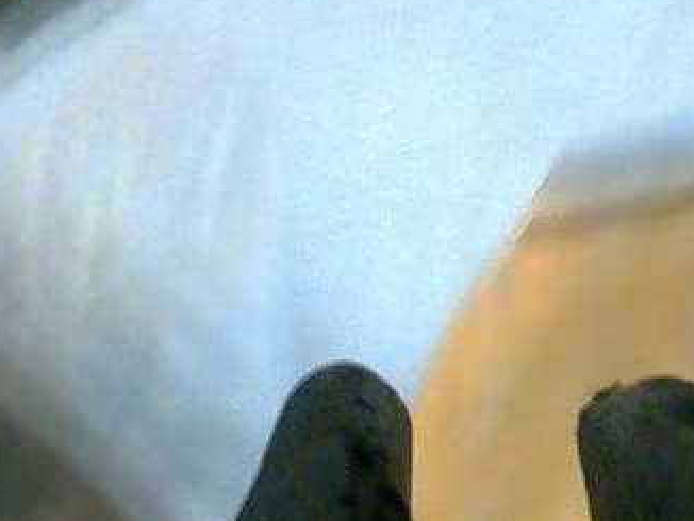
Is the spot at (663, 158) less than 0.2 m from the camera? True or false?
False.

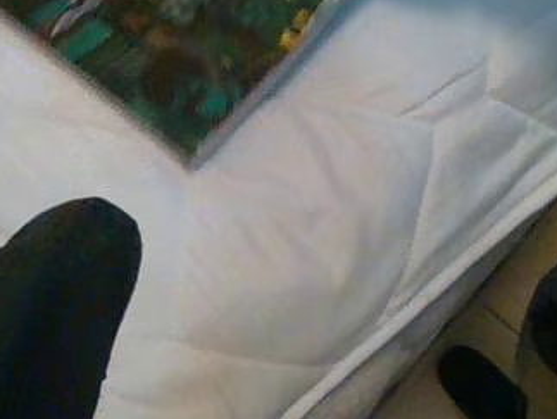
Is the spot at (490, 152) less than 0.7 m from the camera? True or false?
True.

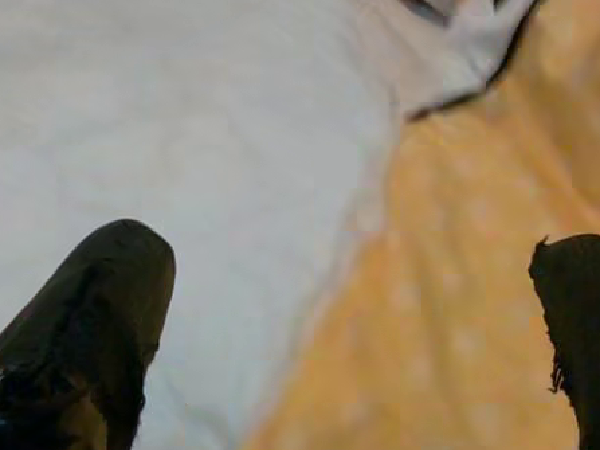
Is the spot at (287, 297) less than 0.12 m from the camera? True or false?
False.

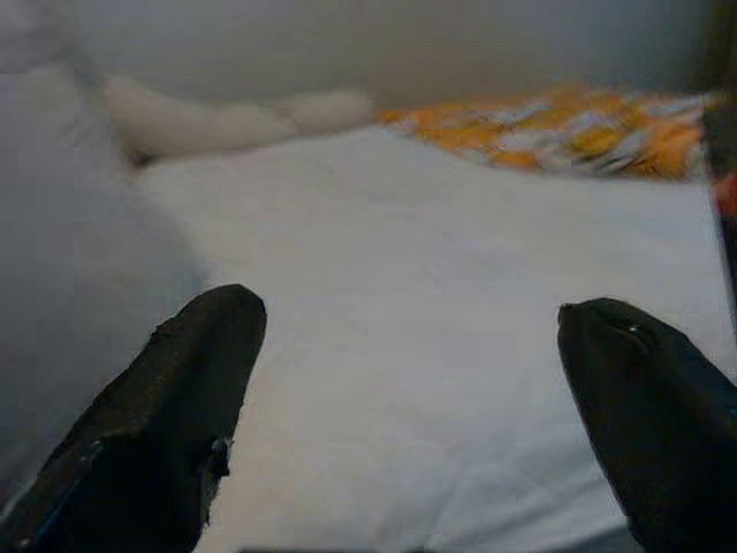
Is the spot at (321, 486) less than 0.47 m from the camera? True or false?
True.

